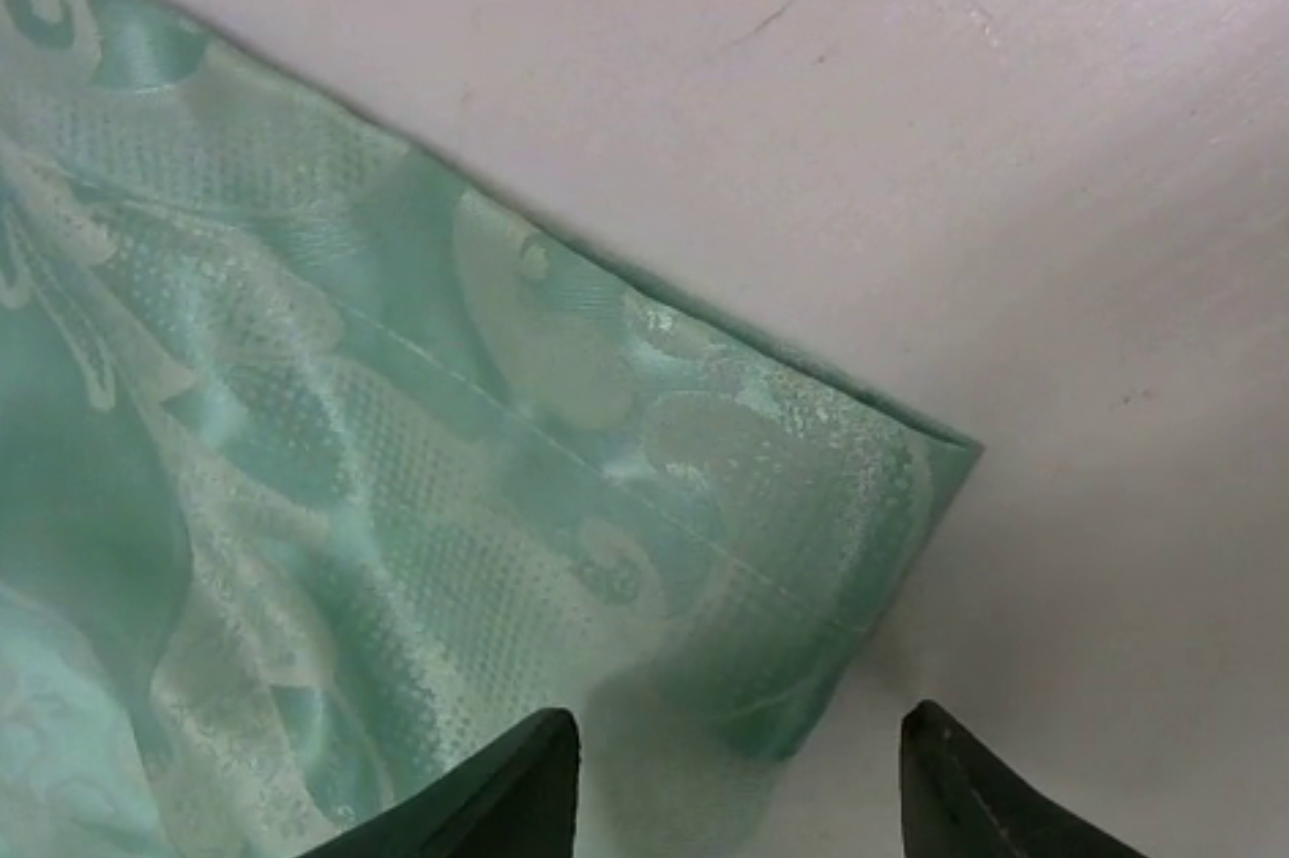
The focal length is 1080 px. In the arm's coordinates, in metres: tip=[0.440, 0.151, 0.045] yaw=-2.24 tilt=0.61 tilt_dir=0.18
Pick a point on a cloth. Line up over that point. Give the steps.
Cloth: at (307, 474)
Going straight down, the gripper lands at: (762, 703)
Gap right in the picture: about -0.083 m
Gap up in the picture: about 0.022 m
Picture right, in the arm's axes = (cos(yaw), sin(yaw)) = (cos(-2.24), sin(-2.24)) = (-0.620, -0.784)
Picture up, in the arm's axes = (-sin(yaw), cos(yaw)) = (0.784, -0.620)
Move = gap right * picture right + gap up * picture up = -0.083 * (-0.620, -0.784) + 0.022 * (0.784, -0.620) = (0.069, 0.051) m
Goal = tip + move = (0.440, 0.151) + (0.069, 0.051) = (0.509, 0.202) m
Length of the move = sqrt(0.069^2 + 0.051^2) = 0.086 m
Lined up before moving (within 0.02 m)? 0.086 >= 0.02, so no
